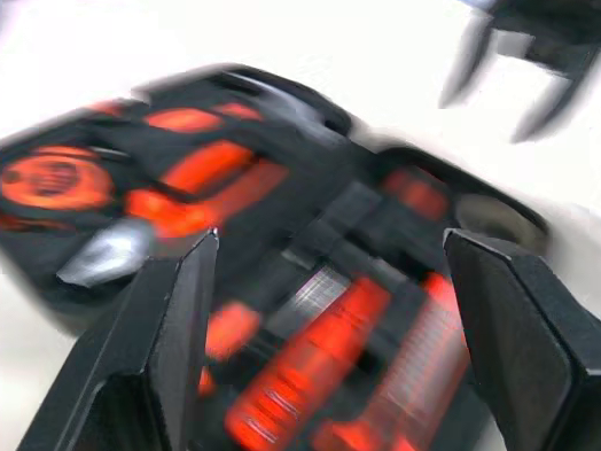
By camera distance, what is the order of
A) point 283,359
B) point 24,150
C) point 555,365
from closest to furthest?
point 555,365, point 283,359, point 24,150

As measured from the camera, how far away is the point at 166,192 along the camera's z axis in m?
0.248

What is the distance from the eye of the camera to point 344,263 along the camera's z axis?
241mm

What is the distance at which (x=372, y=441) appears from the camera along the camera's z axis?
0.180 metres

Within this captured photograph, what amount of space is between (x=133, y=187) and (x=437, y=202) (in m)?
0.186

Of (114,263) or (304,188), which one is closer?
(114,263)

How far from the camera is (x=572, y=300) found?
0.070 m

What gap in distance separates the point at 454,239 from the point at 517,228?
21.3cm

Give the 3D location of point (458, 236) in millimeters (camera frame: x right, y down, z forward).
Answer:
(35, 3, 102)

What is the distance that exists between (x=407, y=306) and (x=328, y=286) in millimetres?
42

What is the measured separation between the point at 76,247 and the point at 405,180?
20.4 cm

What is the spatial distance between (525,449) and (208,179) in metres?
0.220

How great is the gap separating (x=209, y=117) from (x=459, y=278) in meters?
0.240

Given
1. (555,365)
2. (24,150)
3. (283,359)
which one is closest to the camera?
(555,365)

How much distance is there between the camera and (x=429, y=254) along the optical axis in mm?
259

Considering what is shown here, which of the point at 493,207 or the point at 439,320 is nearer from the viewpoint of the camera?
the point at 439,320

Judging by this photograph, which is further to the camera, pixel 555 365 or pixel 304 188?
pixel 304 188

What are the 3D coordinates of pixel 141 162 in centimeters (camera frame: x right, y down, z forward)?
(-9.3, -3.7, 26.1)

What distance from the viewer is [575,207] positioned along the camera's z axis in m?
0.343

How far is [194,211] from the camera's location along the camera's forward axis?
24.1cm

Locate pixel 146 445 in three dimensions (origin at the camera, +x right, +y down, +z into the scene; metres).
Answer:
(-0.022, 0.032, 0.065)

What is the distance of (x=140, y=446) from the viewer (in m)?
0.064

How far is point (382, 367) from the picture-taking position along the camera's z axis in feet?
0.668
